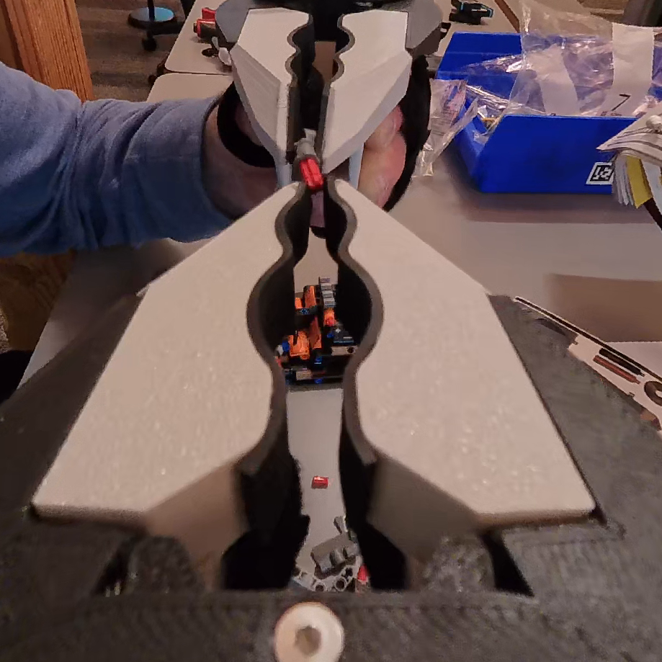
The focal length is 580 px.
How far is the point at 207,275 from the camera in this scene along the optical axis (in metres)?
0.098

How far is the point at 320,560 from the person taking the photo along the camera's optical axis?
0.364m

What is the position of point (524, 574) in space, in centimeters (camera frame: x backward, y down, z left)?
(-6.4, 2.3, -1.9)

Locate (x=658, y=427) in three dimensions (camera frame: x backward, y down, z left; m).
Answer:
(-0.443, 0.063, -0.235)

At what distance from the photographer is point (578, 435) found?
7.6 cm

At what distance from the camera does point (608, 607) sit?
0.061 meters

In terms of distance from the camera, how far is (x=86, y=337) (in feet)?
0.282

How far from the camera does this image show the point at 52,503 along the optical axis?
0.220 feet

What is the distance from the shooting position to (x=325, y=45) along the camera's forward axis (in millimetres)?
233

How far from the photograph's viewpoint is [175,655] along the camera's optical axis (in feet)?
0.174

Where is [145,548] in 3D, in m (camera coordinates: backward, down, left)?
(-0.063, 0.021, 0.019)

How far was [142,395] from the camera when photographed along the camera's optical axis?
0.078 metres
